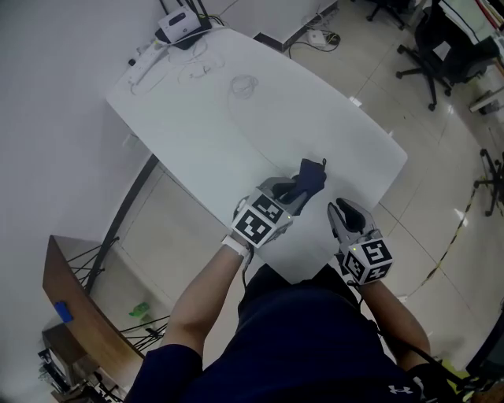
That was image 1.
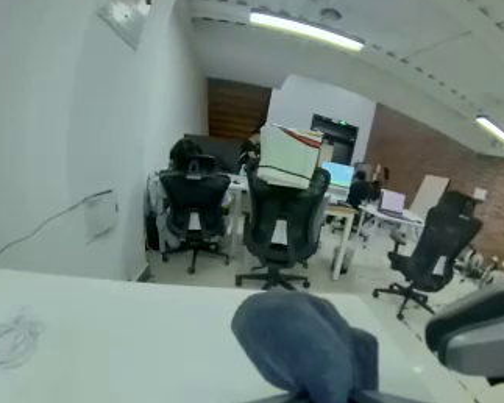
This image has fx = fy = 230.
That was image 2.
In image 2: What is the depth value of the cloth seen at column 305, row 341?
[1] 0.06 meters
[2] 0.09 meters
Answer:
2
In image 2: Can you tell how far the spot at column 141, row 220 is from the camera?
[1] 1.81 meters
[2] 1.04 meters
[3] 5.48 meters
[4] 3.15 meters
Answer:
1
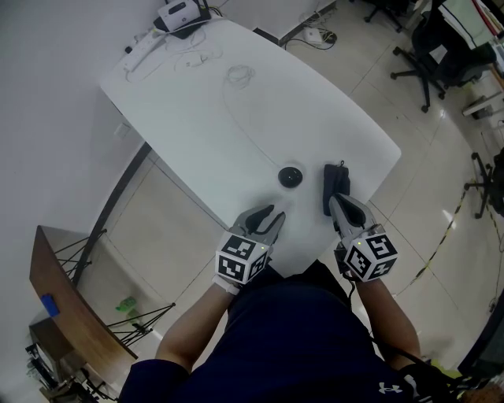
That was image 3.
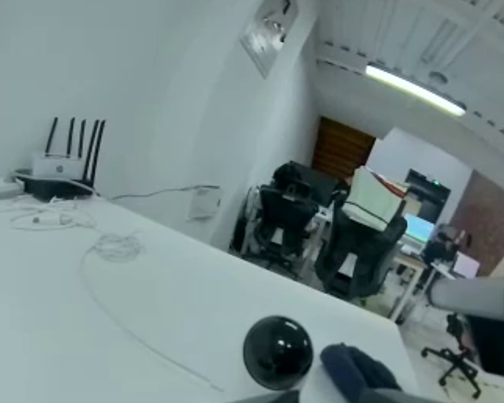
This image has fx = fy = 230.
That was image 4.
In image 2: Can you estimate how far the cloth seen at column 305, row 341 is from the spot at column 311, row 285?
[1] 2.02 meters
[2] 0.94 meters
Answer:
1
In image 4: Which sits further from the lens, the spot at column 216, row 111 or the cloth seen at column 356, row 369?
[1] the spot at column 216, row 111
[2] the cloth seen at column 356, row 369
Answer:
1
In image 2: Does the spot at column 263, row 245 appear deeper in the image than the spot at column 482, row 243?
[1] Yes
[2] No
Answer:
2
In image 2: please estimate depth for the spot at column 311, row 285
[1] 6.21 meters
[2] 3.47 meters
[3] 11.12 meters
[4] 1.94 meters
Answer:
4
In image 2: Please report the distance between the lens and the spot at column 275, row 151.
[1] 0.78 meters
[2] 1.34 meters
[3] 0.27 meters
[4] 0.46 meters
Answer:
2
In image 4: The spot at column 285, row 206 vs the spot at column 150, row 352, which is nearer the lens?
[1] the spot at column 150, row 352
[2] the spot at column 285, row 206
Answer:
1
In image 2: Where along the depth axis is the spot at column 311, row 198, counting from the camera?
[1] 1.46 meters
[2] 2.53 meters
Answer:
1
